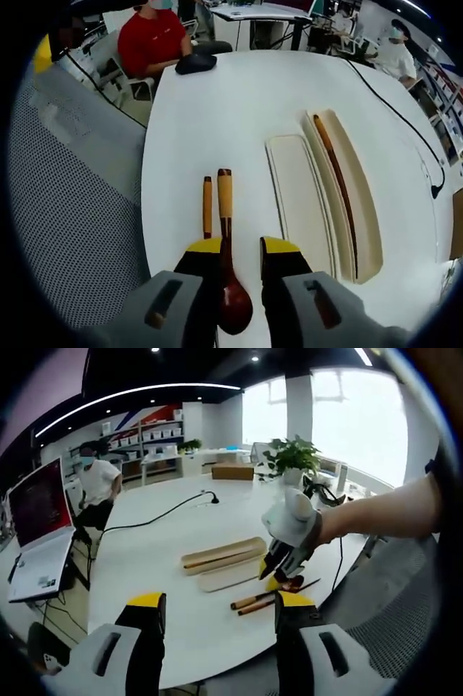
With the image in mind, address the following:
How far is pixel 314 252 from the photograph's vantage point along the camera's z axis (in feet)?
0.440

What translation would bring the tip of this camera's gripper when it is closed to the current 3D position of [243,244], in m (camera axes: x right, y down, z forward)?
(-0.005, 0.020, 0.017)

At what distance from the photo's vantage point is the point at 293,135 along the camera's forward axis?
196mm

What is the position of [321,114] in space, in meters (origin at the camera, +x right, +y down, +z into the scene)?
(0.128, -0.087, 0.199)

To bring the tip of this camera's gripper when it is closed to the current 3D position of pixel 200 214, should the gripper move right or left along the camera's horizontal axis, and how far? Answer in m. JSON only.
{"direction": "left", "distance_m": 0.053}

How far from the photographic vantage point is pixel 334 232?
5.53 inches

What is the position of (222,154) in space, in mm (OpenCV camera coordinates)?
(-20, -20, 189)

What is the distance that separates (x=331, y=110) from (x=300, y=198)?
0.143 metres

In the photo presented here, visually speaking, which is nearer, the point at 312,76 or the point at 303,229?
the point at 303,229

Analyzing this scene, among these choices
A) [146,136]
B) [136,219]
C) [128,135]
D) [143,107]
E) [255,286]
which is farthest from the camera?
[143,107]

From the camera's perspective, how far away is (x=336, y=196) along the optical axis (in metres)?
0.145

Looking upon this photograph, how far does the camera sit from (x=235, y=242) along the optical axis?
0.477ft

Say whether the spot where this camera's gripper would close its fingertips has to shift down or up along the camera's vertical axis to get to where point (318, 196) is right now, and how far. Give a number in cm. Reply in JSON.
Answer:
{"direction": "up", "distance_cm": 2.6}

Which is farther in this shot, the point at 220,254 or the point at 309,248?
the point at 309,248

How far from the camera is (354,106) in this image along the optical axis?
23.2 centimetres

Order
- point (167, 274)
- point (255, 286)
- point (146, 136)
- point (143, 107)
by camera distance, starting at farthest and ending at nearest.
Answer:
point (143, 107), point (146, 136), point (255, 286), point (167, 274)

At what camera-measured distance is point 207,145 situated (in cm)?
19.6

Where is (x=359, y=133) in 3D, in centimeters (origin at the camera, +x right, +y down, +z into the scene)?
(21.2, -6.5, 20.1)

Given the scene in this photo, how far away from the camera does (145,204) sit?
16.4cm

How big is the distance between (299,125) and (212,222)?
0.177m

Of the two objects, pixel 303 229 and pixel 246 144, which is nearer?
pixel 303 229

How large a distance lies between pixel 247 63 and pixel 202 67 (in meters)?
0.104

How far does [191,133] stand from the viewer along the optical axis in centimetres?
20.6

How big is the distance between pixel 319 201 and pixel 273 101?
0.557 ft

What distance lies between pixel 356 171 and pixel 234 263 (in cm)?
18.4

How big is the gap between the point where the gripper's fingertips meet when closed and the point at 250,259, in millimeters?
37

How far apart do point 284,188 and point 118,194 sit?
0.210m
